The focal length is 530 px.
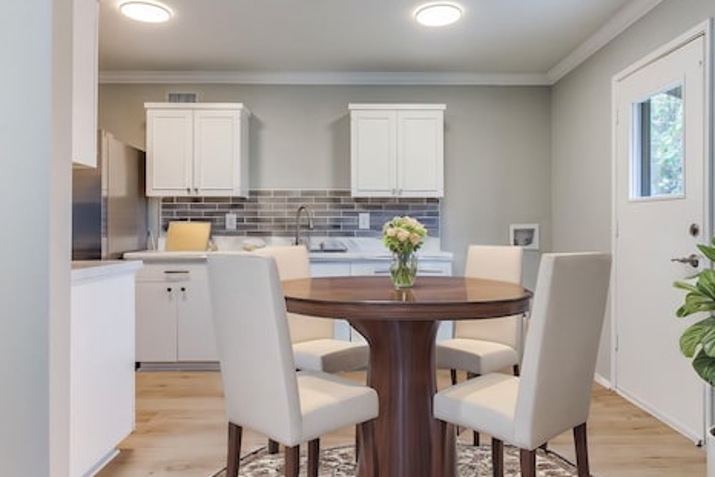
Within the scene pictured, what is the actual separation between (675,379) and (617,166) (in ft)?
4.51

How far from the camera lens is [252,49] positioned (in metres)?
4.00

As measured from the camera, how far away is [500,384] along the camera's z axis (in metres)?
1.89

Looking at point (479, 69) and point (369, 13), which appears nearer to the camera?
point (369, 13)

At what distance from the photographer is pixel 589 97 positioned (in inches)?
153

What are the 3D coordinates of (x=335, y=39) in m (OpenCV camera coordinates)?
(-0.15, -1.41, 3.76)

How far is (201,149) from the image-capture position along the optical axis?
4.37 meters

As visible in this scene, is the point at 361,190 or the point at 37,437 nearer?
the point at 37,437

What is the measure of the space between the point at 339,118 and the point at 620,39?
89.9 inches

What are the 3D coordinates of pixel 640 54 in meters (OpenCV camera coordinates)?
(1.70, -1.11, 3.13)

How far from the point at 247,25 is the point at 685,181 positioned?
9.12ft

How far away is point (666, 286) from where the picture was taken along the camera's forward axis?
2866mm

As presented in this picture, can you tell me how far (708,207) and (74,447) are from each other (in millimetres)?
2982

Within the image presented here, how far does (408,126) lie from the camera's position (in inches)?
172

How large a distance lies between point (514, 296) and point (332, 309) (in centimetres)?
64

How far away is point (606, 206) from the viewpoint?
3592 millimetres

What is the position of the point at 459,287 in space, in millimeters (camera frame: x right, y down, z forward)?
(425, 203, 2197)

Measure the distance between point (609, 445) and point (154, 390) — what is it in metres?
2.82

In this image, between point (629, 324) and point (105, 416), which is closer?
point (105, 416)

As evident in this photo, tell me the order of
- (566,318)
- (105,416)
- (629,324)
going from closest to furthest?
(566,318) → (105,416) → (629,324)

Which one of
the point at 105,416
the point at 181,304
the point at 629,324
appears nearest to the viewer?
the point at 105,416

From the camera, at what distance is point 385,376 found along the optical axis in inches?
78.7

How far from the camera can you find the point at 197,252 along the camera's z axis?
4279 mm
